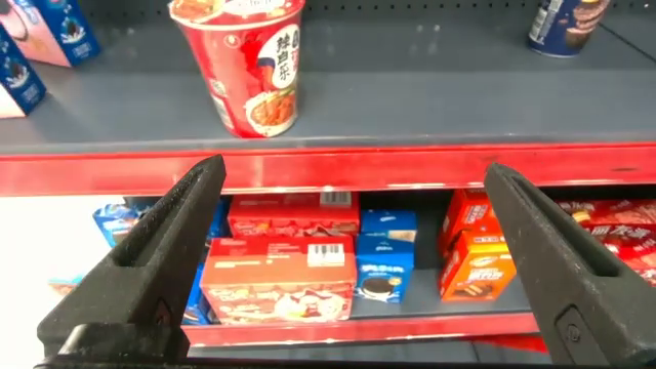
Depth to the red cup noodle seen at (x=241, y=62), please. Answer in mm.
Approx. 246mm
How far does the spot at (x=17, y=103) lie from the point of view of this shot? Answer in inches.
Approx. 12.4in
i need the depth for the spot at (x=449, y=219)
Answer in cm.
Approx. 61.5cm
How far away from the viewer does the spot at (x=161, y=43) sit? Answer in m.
Approx. 0.422m
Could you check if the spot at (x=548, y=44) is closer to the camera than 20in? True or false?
True
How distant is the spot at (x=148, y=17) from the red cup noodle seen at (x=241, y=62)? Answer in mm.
Approx. 324mm
